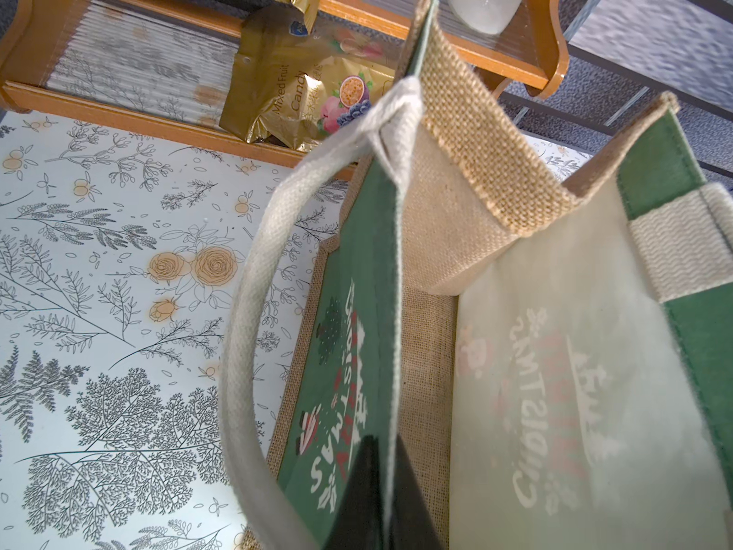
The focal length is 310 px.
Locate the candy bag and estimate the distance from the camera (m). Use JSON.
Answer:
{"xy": [294, 95], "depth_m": 0.322}

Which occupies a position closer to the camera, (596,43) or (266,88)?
(266,88)

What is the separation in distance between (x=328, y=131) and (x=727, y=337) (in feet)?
1.113

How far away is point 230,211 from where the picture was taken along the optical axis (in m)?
0.327

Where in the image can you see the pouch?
(346, 381)

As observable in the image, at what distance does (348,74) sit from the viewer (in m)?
0.344

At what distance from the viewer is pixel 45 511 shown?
0.730 ft

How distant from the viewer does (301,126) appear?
0.336 meters

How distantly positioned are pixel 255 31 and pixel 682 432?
1.592 ft

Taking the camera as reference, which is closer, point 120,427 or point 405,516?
point 405,516

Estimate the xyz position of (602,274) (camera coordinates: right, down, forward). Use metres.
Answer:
(0.120, 0.000, 0.152)

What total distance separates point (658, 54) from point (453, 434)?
55.5 centimetres

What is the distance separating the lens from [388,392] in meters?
0.077

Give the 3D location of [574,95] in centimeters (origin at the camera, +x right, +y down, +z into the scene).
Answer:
(33.1, -26.7, 47.6)

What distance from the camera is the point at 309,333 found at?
0.287 meters

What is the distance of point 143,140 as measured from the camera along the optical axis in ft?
1.078

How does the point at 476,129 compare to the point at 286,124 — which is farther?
the point at 286,124

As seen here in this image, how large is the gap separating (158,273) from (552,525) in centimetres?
34.5

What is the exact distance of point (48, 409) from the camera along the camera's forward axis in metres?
0.241
